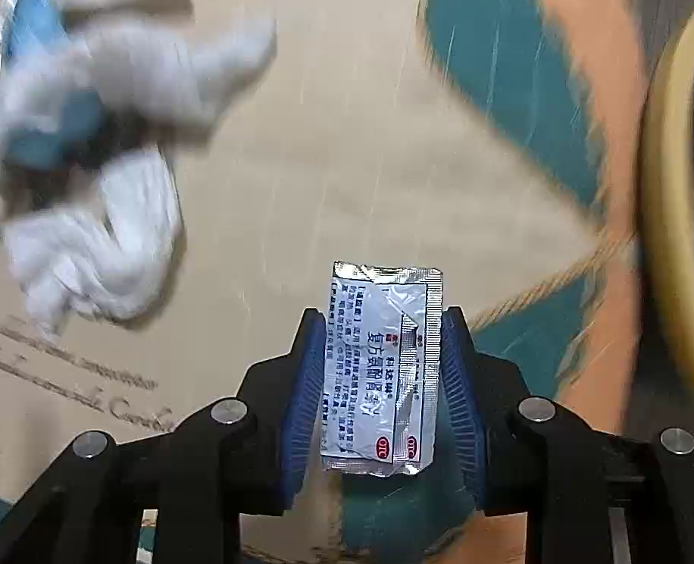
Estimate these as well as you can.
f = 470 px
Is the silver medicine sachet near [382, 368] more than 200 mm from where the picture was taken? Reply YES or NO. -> NO
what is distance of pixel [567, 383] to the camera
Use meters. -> approximately 0.160 m
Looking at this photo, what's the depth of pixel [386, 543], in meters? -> approximately 0.158 m
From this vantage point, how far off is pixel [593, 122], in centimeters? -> approximately 16.5 cm
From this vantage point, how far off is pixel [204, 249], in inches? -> approximately 6.8 in
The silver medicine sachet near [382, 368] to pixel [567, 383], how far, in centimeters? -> approximately 8.6 cm
